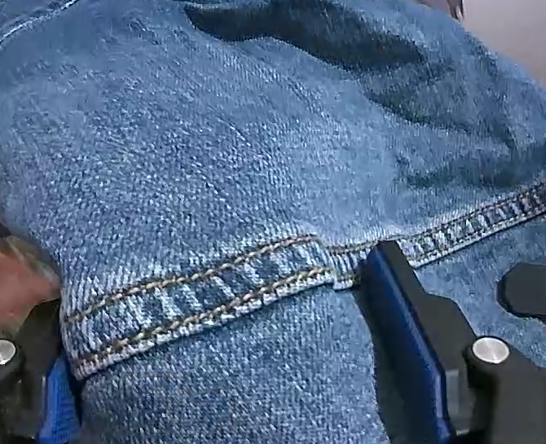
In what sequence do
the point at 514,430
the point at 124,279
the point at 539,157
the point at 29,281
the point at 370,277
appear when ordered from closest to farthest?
the point at 514,430 → the point at 124,279 → the point at 370,277 → the point at 539,157 → the point at 29,281

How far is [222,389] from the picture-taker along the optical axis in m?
0.088

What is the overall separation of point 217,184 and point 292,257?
0.081 ft

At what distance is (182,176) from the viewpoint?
0.112 metres

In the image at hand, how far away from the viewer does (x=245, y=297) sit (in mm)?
95

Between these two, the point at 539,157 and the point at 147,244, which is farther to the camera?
the point at 539,157

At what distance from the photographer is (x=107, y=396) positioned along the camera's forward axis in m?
0.086

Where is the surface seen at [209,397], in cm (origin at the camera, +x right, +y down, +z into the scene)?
(-1.1, 3.2, 8.7)

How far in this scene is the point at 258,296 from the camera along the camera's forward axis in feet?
0.317

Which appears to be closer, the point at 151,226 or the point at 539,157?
the point at 151,226

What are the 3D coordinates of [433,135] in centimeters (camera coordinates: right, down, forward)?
(6.1, -3.1, 18.0)

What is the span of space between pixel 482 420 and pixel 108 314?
68 mm

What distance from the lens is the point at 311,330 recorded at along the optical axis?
0.098 m

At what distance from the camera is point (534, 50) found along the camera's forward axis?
2000 millimetres

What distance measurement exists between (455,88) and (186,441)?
0.158 meters

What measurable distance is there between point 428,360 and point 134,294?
0.055 meters

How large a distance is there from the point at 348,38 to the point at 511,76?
0.238 ft

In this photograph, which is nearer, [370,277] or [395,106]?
[370,277]

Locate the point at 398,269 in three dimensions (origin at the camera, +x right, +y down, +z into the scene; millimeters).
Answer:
(28, 11, 110)

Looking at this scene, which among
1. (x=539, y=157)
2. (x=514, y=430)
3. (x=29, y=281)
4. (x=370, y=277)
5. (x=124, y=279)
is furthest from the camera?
(x=29, y=281)

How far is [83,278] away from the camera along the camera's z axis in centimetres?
9.2

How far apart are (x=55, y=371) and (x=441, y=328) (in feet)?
0.236

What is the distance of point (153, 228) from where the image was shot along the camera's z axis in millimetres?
100
